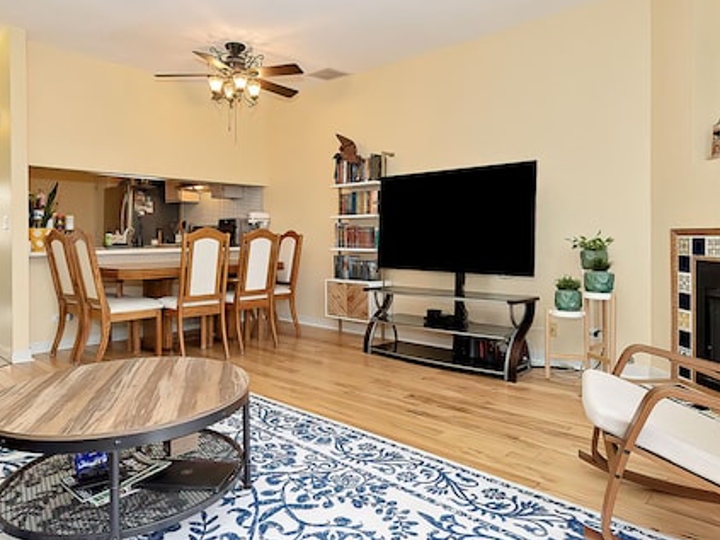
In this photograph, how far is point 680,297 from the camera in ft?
11.1

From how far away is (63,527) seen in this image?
1.63 m

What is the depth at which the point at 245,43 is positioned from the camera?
14.0 feet

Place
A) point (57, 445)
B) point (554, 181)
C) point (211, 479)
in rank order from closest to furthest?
point (57, 445) < point (211, 479) < point (554, 181)

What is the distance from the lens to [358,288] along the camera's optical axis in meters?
5.10

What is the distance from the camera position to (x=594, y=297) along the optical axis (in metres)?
3.55

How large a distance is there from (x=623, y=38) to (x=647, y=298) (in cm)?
177

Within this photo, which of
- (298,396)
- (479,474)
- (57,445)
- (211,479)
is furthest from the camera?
(298,396)

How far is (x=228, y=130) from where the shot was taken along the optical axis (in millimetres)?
5699

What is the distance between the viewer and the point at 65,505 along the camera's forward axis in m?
1.78

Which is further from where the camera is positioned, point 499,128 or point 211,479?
point 499,128

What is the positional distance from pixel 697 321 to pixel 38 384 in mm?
3465

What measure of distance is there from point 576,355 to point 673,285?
84 centimetres

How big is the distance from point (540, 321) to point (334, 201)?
238 cm

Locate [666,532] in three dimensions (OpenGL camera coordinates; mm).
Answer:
(1034, -883, -1888)

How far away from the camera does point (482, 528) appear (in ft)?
6.15

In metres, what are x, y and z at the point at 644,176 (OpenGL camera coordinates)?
(1.90, 0.63, -3.59)

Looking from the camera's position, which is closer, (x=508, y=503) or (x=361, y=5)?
(x=508, y=503)

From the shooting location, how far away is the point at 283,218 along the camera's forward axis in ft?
19.6

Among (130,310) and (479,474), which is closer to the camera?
(479,474)

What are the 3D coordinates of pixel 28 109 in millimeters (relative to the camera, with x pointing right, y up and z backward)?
(-2719, 1312, -4180)

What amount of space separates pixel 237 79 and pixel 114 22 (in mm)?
1020

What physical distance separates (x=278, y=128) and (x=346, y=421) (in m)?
4.00
